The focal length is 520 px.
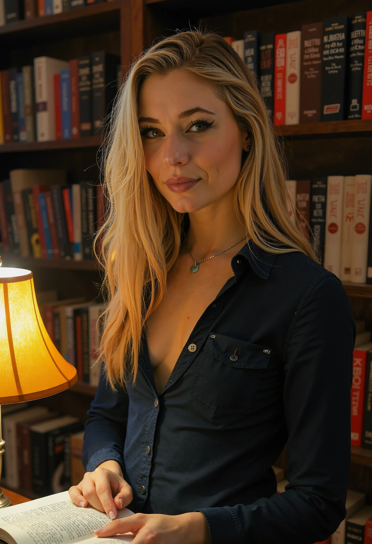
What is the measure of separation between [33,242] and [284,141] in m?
1.05

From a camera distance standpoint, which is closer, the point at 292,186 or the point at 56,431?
the point at 292,186

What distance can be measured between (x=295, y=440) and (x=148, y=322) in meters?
0.44

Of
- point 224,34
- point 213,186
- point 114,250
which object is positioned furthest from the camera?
point 224,34

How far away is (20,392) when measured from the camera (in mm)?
904

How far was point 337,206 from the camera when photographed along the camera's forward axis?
1.41 m

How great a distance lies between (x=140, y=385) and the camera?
111cm

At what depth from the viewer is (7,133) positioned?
6.79 ft

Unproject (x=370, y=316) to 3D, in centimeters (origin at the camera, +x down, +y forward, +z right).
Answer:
(14, 160, 57)

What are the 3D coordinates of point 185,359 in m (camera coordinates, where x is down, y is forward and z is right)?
(0.18, 1.03, 0.00)

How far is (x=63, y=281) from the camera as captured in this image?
230cm

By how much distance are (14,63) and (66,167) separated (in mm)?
545

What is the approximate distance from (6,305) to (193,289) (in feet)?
1.35

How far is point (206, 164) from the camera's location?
104 cm

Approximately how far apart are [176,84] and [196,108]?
68mm

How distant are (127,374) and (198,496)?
0.31 m

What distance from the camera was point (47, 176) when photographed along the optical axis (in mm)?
2104

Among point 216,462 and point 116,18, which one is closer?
point 216,462

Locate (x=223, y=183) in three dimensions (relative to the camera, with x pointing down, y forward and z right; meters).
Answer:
(-0.18, 1.06, 0.08)

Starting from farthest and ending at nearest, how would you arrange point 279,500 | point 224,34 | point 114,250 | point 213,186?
1. point 224,34
2. point 114,250
3. point 213,186
4. point 279,500

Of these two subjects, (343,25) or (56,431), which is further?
(56,431)

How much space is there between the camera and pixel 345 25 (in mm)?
1330

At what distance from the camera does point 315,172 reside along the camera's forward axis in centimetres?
166
